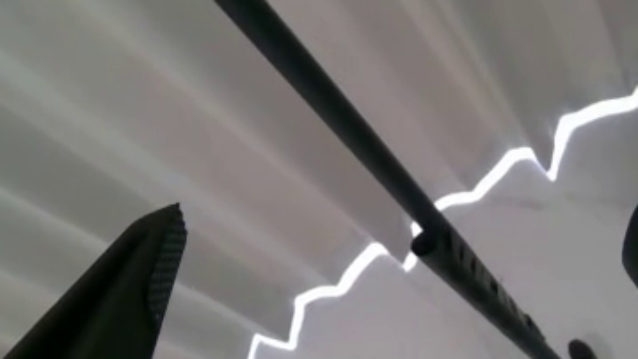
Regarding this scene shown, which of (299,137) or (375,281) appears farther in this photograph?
(375,281)

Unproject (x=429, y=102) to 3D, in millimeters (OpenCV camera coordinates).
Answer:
(226, -155, 1191)

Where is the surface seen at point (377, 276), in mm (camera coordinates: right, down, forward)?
(147, 243, 1421)

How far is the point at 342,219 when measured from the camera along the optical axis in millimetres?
1332

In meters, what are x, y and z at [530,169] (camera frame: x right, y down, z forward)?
(0.497, -0.022, 1.338)

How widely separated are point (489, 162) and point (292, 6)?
23.54 inches

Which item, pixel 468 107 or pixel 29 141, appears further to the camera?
pixel 468 107

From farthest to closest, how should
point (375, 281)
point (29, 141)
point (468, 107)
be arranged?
point (375, 281) → point (468, 107) → point (29, 141)

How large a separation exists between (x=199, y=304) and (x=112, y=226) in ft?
1.008

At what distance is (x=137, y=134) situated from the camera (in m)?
1.082

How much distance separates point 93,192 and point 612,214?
1029mm

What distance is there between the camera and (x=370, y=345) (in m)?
1.315

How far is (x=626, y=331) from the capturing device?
3.291 feet

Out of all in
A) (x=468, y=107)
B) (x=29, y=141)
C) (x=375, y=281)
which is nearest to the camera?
(x=29, y=141)

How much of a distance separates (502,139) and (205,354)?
888mm

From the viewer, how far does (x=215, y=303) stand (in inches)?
54.07

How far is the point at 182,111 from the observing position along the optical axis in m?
1.072

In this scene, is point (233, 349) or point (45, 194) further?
point (233, 349)

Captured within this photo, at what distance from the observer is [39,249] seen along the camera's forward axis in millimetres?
1153

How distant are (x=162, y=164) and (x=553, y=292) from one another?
813 millimetres

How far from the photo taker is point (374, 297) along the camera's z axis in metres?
1.388

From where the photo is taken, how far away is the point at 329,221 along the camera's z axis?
1325mm

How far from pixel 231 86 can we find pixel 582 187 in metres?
0.765
